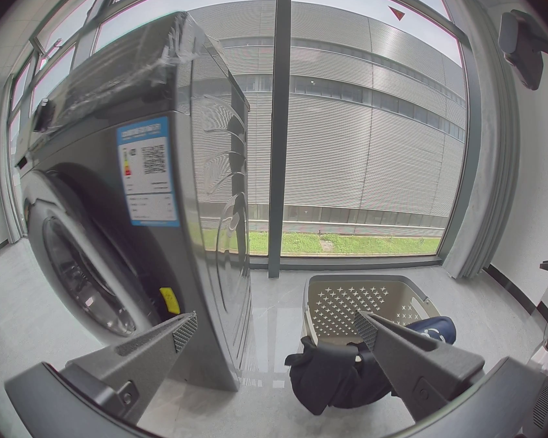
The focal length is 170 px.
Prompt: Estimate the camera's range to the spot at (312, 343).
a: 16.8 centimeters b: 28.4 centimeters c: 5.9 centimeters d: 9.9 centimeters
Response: b

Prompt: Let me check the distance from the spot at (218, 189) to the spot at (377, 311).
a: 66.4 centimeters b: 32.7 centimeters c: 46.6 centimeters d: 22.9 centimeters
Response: a

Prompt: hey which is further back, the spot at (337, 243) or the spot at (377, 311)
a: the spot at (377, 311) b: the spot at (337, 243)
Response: b

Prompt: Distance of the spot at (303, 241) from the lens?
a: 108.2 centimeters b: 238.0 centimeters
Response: a

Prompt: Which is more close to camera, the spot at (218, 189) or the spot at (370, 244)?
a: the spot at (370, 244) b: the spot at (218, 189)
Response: b

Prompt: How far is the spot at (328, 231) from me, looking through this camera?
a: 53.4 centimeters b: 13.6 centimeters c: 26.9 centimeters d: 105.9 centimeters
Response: d

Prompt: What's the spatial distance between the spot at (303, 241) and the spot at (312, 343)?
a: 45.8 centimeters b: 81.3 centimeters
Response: b

